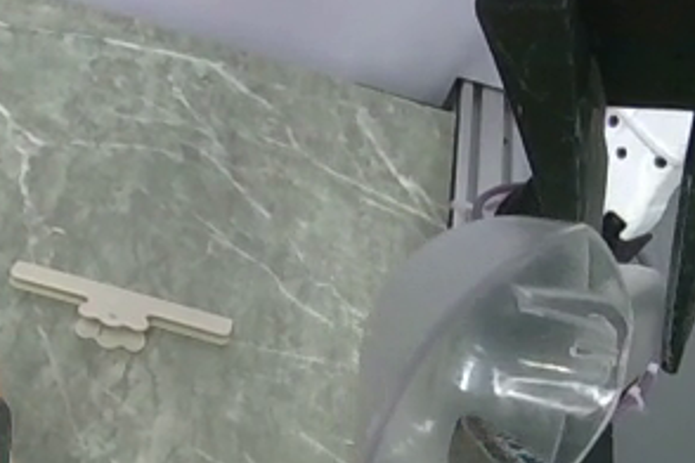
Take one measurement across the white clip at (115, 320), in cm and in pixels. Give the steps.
Actual size ≈ 4.0 cm
Opposite edges: (108, 348), (124, 291)
Size in pixels = √((124 - 108)² + (348 - 291)²) = 59 px
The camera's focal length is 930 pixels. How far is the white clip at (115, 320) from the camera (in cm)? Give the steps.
Depth = focal length × actual size / size in pixels = 930 × 4.0 / 59 = 63.1 cm
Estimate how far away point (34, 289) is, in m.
0.605
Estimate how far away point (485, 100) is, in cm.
84.3
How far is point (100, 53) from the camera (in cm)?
76.9
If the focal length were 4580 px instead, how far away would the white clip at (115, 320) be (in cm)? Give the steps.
Depth = focal length × actual size / size in pixels = 4580 × 4.0 / 59 = 310.5 cm
